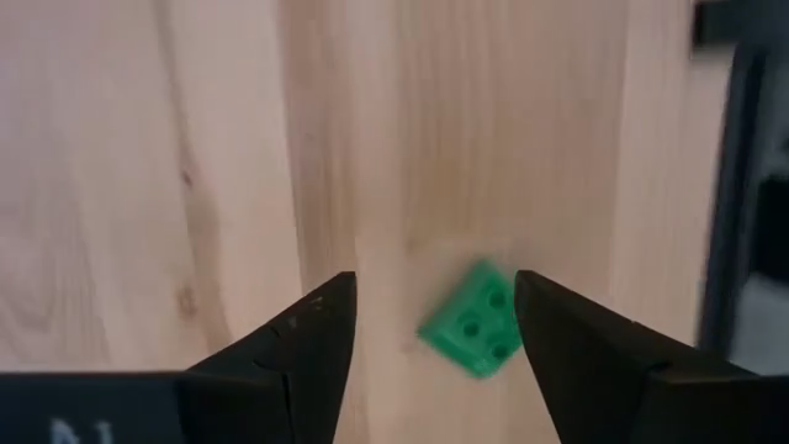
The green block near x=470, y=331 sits 7.0 cm from the gripper's fingertips.
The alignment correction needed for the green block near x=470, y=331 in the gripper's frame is 2.1 cm to the right and 4.5 cm down.
